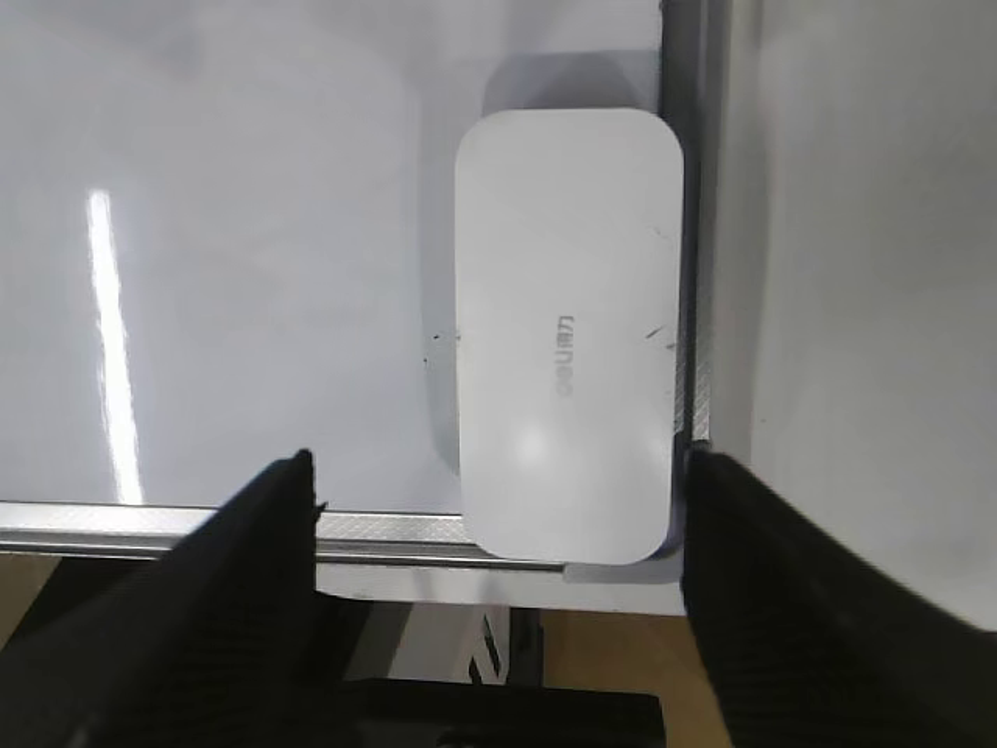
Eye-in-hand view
Q: gripper has to go right for the board near 234,234?
A: no
Q: Vertically, in the tool's frame, how far is it from the tool tip's line to the board near 234,234?
A: up: 0.3cm
Q: left or right of the jaws: the eraser near 569,335
A: right
Q: find the forward offset of the board near 234,234 from the fingertips along the gripper's pointing direction
A: 14.5cm
Q: What forward distance along the gripper's axis separates the fingertips from the eraser near 569,335?
A: 9.4cm
